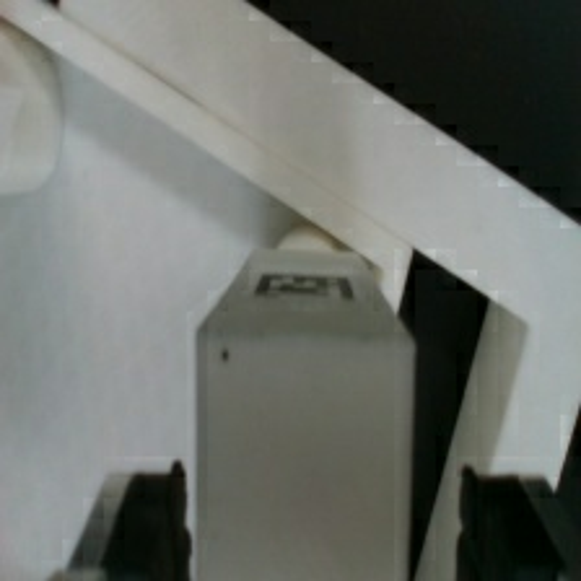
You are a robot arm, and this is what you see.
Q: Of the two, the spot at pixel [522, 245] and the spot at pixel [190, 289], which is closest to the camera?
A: spot at pixel [522, 245]
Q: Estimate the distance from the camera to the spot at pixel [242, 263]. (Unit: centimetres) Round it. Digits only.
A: 15
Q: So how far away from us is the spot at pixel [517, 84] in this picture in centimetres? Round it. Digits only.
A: 14
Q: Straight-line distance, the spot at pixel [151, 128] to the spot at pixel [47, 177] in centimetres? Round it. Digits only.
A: 4
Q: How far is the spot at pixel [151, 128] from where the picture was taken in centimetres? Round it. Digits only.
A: 15
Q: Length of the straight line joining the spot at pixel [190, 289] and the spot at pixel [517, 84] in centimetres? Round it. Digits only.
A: 12
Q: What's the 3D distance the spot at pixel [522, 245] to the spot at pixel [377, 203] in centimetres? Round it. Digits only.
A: 4
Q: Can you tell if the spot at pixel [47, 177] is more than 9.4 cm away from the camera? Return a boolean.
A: True
